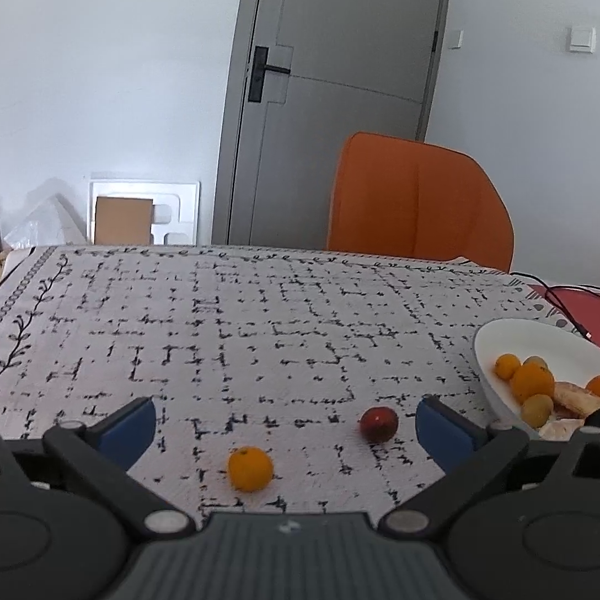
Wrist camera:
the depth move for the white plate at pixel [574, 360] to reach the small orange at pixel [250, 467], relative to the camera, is closer
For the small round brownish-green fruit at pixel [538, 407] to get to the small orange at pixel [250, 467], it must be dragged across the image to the left.
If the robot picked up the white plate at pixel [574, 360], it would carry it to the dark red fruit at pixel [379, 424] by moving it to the left in the frame.
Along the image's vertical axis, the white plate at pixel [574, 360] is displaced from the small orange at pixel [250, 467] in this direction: up.
